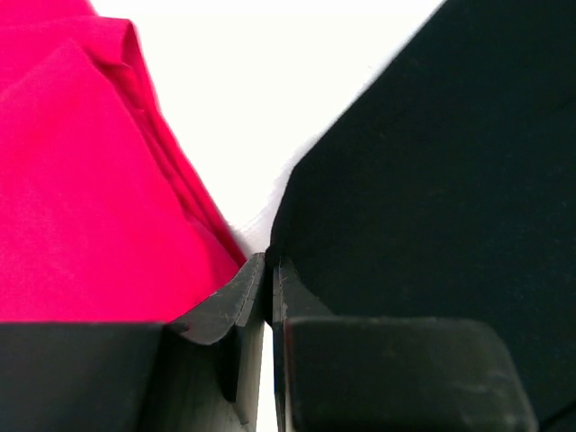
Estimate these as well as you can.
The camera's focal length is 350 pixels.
(1) Nearer to camera: the spot at (174, 263), or the spot at (220, 370)?
Solution: the spot at (220, 370)
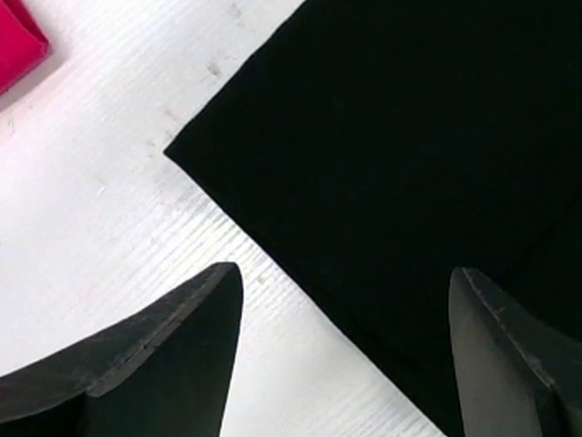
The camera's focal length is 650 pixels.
(2) Nearer to camera: the spot at (362, 364), or the spot at (155, 337)?
Solution: the spot at (155, 337)
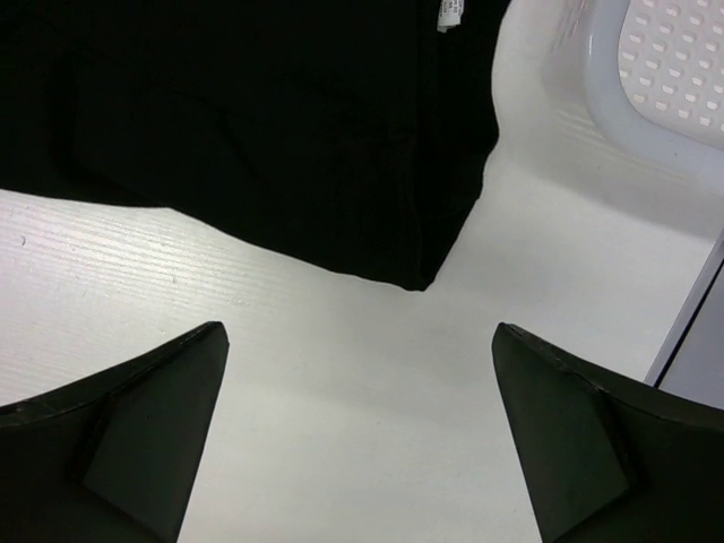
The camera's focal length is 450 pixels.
(3) Nearer to camera: the spot at (526, 270), or the spot at (432, 113)?
Solution: the spot at (432, 113)
